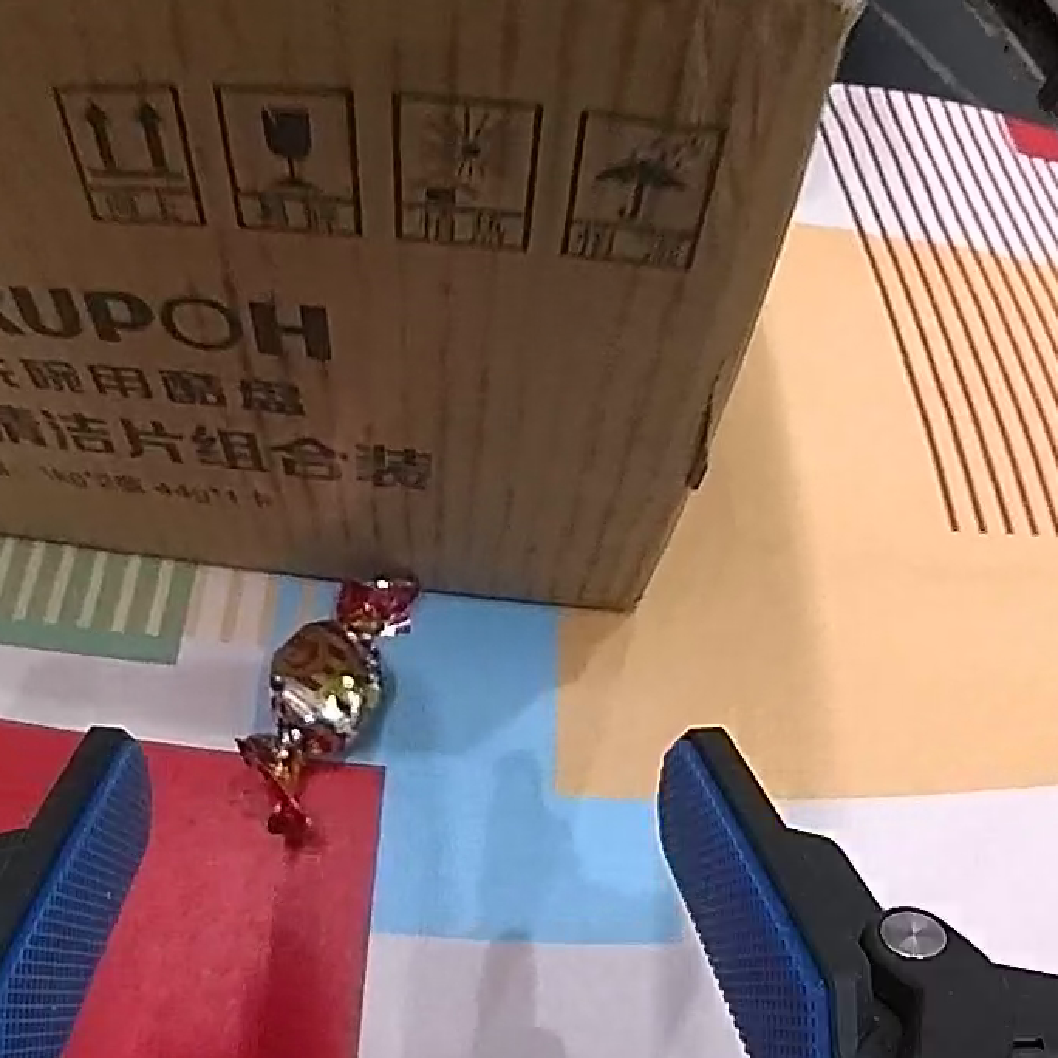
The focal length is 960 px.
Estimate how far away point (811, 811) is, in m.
0.185
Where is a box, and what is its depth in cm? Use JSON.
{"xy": [266, 147], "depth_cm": 11.8}
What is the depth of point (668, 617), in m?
0.212
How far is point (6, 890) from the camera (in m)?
0.086
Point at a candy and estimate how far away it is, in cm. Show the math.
Pixel: (327, 672)
Opposite edges: (271, 670), (367, 720)
Size in the image = sqrt((367 - 271)^2 + (720 - 670)^2) = 108 px
Physical size: about 2.2 cm
Distance from the camera = focal length * physical size / size in the image = 960 * 2.2 / 108 = 19.6 cm
